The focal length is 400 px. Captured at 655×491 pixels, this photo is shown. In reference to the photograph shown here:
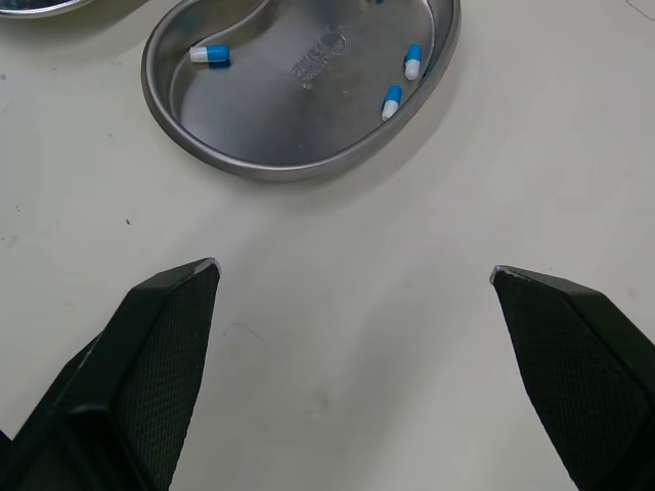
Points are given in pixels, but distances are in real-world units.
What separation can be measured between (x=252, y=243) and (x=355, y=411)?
85 millimetres

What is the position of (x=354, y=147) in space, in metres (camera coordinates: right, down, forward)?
(0.012, -0.042, 0.169)

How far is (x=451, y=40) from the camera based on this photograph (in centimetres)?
19.9

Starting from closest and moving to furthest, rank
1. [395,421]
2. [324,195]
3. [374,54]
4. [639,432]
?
[639,432]
[395,421]
[324,195]
[374,54]

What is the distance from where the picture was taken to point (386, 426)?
167mm

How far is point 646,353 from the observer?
6.1 centimetres

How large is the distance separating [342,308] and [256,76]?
124mm

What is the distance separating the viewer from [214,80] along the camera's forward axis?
0.197 meters

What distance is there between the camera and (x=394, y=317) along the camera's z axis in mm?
177

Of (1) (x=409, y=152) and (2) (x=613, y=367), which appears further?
(1) (x=409, y=152)

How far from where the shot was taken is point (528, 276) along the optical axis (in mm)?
86

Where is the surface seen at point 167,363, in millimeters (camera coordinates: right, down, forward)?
(-27, 20, 68)

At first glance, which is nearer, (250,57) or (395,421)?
(395,421)

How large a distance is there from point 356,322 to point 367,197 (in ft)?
0.194

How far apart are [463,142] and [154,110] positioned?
149 mm

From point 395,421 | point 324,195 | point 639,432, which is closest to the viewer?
point 639,432

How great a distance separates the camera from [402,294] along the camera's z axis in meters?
0.179

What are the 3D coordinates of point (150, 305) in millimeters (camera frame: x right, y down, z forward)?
(-30, 10, 69)

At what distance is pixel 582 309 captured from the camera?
7.0 cm

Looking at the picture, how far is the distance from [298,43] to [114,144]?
106 mm

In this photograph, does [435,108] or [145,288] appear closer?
[145,288]

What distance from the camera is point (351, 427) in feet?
0.544

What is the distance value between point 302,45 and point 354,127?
54mm
